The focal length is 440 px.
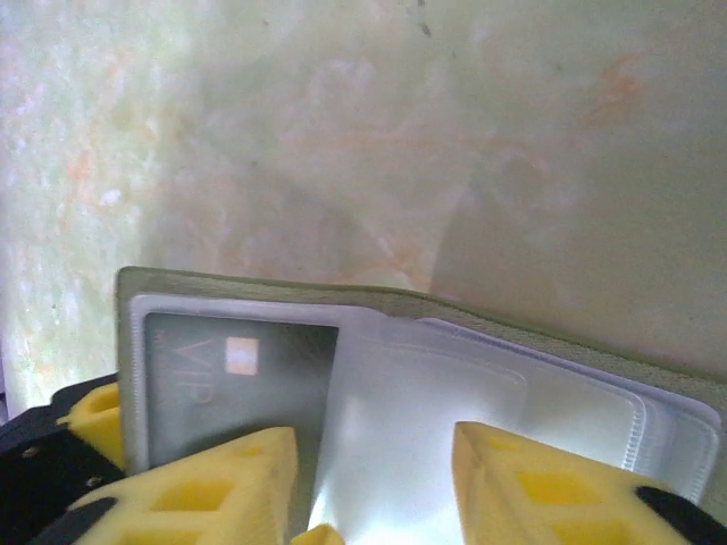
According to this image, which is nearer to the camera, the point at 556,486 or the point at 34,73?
the point at 556,486

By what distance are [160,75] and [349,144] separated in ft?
0.393

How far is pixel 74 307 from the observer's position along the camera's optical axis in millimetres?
307

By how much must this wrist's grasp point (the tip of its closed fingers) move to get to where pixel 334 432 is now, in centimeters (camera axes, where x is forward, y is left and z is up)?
(4.4, 1.2, -1.3)

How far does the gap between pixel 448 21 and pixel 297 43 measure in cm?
5.6

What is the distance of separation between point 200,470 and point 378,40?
0.114 meters

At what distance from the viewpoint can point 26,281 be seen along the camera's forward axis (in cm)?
37.3

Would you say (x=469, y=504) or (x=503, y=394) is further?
(x=503, y=394)

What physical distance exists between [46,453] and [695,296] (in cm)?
18.9

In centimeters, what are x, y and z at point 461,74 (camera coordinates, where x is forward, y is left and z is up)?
(10.9, -2.4, 4.9)

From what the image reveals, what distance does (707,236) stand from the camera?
83mm

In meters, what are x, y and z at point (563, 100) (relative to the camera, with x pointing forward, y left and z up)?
(0.095, -0.043, 0.038)

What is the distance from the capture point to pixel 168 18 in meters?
0.189

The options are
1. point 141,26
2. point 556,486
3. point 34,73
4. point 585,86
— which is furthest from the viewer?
point 34,73

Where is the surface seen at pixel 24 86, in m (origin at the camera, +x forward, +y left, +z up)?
(0.317, 0.248, 0.135)

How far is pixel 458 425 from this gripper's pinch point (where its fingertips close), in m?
0.018

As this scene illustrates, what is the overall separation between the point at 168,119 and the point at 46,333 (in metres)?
0.264

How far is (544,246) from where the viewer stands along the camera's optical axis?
0.102m

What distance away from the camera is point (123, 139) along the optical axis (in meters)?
0.228

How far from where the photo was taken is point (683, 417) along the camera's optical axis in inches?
3.48

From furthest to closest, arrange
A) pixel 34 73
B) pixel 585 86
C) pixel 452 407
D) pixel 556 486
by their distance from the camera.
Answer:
pixel 34 73 > pixel 452 407 > pixel 585 86 > pixel 556 486

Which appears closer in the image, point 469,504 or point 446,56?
point 469,504

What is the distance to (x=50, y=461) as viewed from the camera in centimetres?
14.7

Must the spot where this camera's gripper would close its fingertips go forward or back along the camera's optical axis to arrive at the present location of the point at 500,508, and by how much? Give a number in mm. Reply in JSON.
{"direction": "back", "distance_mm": 29}

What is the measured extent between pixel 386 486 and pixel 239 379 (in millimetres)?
57

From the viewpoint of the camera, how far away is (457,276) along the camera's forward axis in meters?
0.117

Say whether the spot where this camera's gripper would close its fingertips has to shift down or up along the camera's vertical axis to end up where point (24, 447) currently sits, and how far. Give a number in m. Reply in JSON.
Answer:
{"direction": "down", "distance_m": 0.020}
